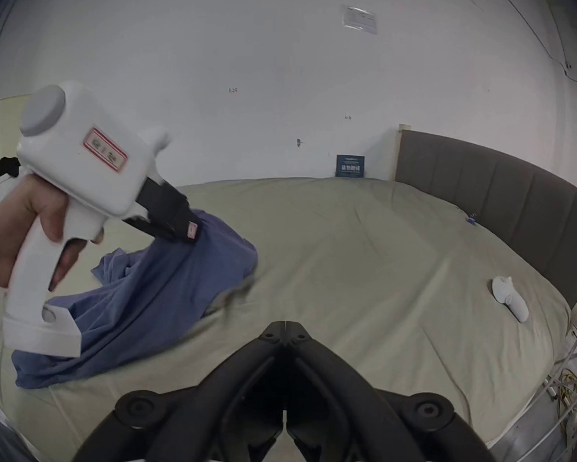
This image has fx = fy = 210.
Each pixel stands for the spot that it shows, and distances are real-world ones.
1. How far is the spot at pixel (459,253) away from the spot at pixel (311,256)? Reply in plain English.
Straight-line distance, the spot at pixel (459,253) to the spot at pixel (311,256): 40.2 cm.
2. Next, the distance between the spot at pixel (277,204) and the spot at pixel (362,54). Reply in plain English.
distance from the spot at pixel (277,204) to the spot at pixel (362,54) is roughly 99.0 cm
3. How far from the spot at pixel (449,174) is the spot at pixel (464,216)? Reply in plain English.
As the crow flies, the spot at pixel (464,216) to the spot at pixel (449,174) is 21.4 cm.
4. Depth of the spot at pixel (432,127) from the viewer? Reply in plain English.
The camera is separated from the spot at pixel (432,127) by 107.0 cm.
5. Looking at this photo, is the spot at pixel (464,216) or the spot at pixel (311,256) farther from where the picture was taken? Reply in plain English.
Between the spot at pixel (464,216) and the spot at pixel (311,256), the object deeper in the scene is the spot at pixel (464,216).
6. From the camera's point of view, is the spot at pixel (362,54) or the spot at pixel (459,253) farther away? Reply in plain English.
Ranking the spot at pixel (459,253) and the spot at pixel (362,54) by depth, the farther comes out as the spot at pixel (362,54).
